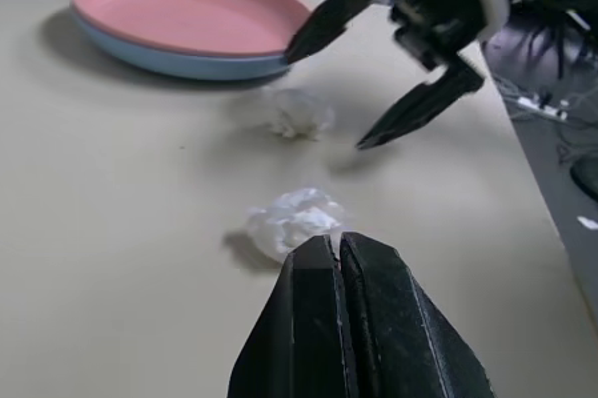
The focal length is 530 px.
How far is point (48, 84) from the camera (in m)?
0.328
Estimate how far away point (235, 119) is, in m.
0.337
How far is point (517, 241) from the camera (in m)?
0.292
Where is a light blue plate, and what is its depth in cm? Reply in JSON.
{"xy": [203, 68], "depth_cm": 34.9}
